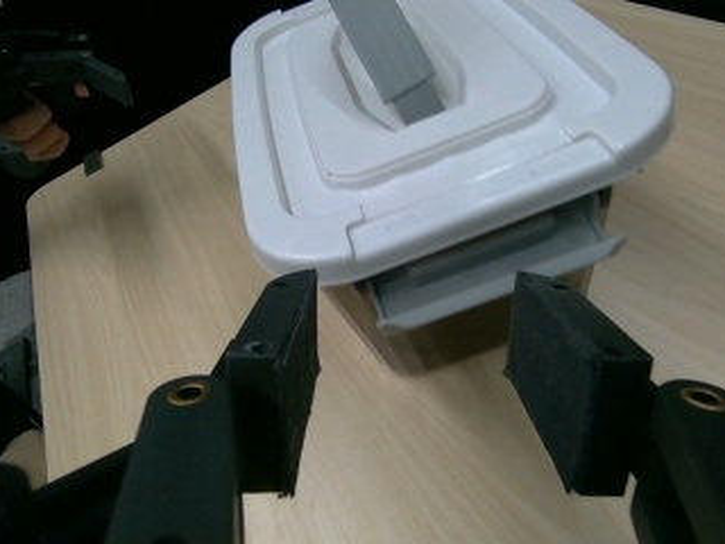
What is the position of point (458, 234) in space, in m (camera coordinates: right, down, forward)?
(0.033, -0.013, 0.167)

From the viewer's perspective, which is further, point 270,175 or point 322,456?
point 322,456

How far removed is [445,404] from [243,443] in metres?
0.20

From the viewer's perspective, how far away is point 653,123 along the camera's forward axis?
0.16 m

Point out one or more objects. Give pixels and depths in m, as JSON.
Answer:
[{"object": "grey latch", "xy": [492, 277], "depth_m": 0.180}]

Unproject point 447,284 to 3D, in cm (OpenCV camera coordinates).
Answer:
(3.2, 0.5, 18.3)

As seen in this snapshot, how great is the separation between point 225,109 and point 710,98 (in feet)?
1.50

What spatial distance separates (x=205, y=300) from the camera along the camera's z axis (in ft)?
1.22

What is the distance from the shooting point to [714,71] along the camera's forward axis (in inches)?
14.33

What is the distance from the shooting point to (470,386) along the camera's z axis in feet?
0.88

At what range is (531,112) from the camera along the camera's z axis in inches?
7.26

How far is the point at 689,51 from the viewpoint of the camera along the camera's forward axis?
387 millimetres

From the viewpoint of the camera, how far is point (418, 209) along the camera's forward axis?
174 millimetres

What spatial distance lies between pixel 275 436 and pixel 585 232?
0.14m

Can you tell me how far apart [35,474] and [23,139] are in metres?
0.28

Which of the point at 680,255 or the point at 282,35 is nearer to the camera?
the point at 680,255

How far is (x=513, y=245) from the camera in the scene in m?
0.18

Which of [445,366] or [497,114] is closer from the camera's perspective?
[497,114]
